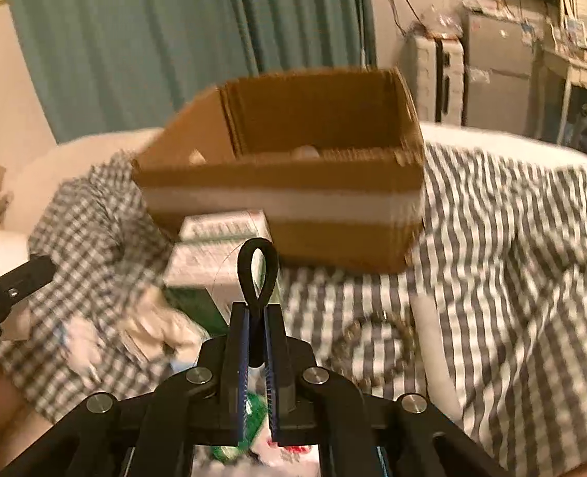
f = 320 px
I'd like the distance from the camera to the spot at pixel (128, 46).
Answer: around 103.7 centimetres
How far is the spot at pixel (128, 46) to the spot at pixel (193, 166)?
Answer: around 123.3 centimetres
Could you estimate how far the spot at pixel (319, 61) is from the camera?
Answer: around 195.4 centimetres
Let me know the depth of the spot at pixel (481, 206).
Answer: around 36.4 centimetres
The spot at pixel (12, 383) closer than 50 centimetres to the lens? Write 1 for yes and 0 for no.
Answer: 1
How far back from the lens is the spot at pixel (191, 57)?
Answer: around 145.5 centimetres
